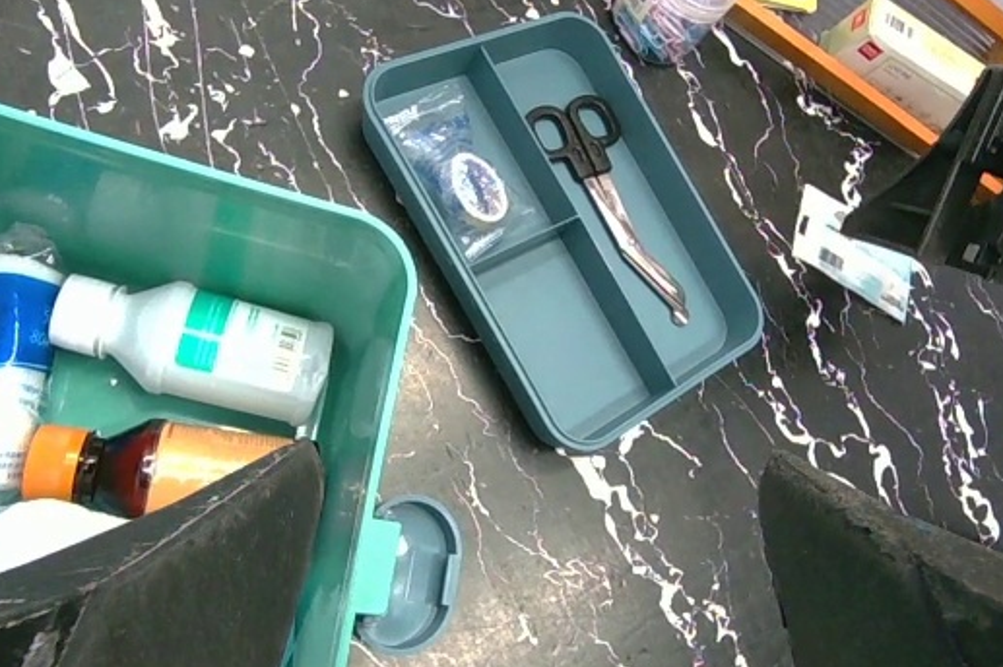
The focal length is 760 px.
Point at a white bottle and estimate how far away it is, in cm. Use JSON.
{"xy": [191, 344], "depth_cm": 28.6}
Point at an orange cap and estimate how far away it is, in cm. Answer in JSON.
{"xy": [51, 460], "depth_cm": 26.2}
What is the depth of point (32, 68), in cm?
32.6
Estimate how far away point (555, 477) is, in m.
0.384
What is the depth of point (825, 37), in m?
0.532
